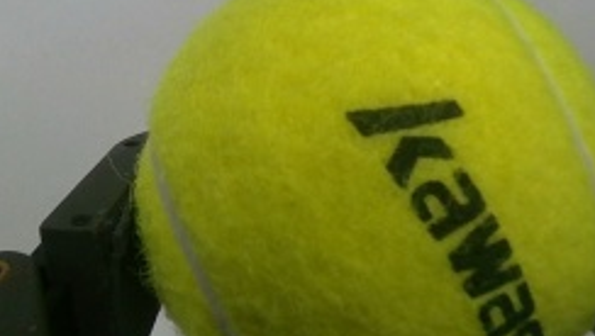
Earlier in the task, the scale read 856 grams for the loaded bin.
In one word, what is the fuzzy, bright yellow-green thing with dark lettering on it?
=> Ball
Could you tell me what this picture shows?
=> A yellow-green tennis ball with black lettering fills much of the view, with a dark mechanical part beside it on the left and a plain grey background.
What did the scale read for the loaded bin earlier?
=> The scale read 856 grams for the loaded bin.
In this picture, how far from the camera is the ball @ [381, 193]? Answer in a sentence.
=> The ball @ [381, 193] lies at roughly 41 mm from the camera.
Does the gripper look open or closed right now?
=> Can't tell from this view
